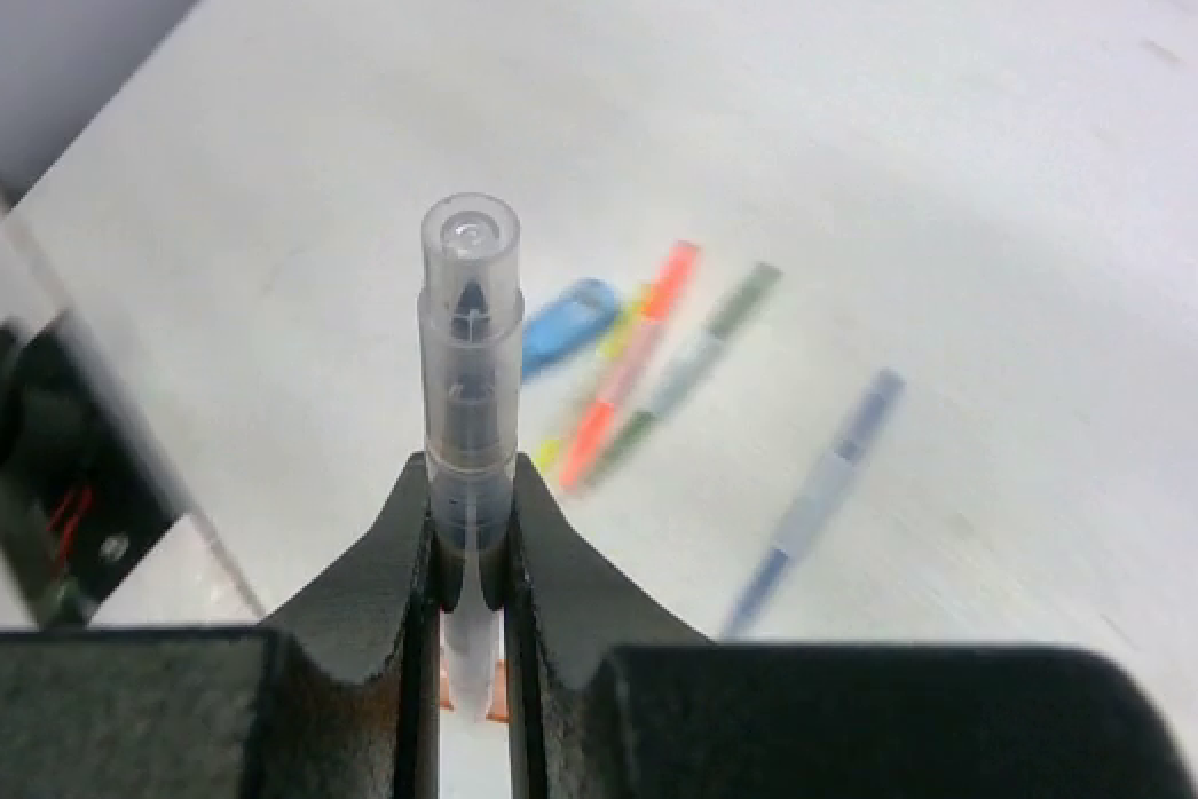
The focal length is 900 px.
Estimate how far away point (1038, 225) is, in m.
0.39
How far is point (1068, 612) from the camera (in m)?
0.34
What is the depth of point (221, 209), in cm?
60.5
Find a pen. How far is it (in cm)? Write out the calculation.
Position in the image: (699, 358)
Edges: (591, 485), (774, 268)
Span in pixels = sqrt((774 - 591)**2 + (485 - 268)**2) = 284 px
Physical span ~ 13.6 cm
Distance = focal length * physical span / span in pixels = 900 * 13.6 / 284 = 43.1 cm
